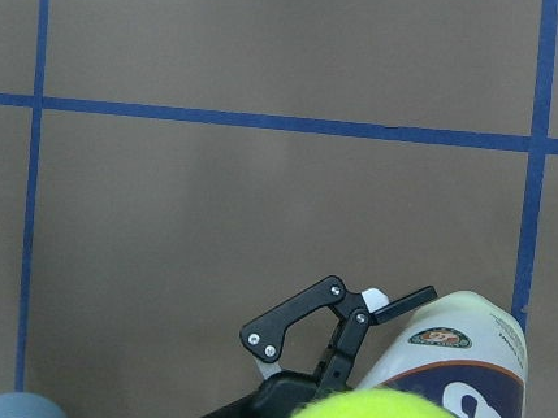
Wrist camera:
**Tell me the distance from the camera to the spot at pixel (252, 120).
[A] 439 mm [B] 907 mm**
A

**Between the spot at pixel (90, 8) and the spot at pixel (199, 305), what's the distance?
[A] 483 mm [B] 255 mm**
B

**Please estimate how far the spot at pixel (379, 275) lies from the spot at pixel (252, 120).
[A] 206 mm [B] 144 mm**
B

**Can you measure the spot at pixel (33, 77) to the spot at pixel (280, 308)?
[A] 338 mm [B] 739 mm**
A

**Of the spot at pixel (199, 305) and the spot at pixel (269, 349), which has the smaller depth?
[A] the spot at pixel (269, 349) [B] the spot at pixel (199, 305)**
A

